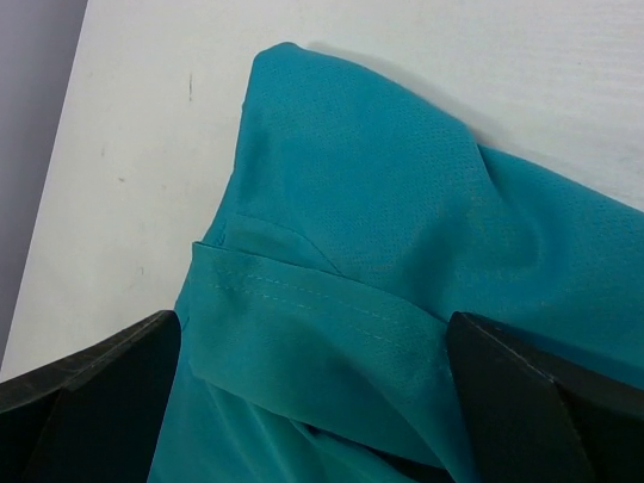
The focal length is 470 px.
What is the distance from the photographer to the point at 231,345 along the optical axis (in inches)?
7.54

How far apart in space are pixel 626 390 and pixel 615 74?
4.02 inches

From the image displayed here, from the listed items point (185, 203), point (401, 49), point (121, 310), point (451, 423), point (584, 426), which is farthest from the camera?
point (121, 310)

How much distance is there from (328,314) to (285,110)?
3.43 inches

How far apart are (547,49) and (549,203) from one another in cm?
5.5

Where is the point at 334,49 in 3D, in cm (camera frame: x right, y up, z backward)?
(0.6, 8.6, -21.3)

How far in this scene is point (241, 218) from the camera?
0.209 meters

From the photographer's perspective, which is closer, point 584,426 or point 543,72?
point 584,426

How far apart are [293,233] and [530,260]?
9.1 centimetres

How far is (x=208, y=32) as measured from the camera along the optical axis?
0.279 meters

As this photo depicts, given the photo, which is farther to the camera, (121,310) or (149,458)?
(121,310)

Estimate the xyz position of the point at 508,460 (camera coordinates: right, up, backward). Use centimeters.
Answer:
(4.0, -4.7, -9.9)

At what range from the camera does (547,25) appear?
0.155 metres

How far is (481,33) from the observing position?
16.9 centimetres

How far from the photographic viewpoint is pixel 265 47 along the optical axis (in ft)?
0.798

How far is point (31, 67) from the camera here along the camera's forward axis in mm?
425

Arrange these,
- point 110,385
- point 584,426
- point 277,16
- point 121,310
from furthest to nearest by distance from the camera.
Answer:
point 121,310, point 277,16, point 110,385, point 584,426

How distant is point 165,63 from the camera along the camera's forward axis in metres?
0.306

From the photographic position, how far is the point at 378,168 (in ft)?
0.553

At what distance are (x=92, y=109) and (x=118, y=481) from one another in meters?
0.341

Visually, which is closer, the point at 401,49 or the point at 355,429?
the point at 355,429

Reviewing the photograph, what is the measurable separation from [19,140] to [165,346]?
0.406 m

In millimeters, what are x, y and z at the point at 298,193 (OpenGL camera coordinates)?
(-10, 19, -192)
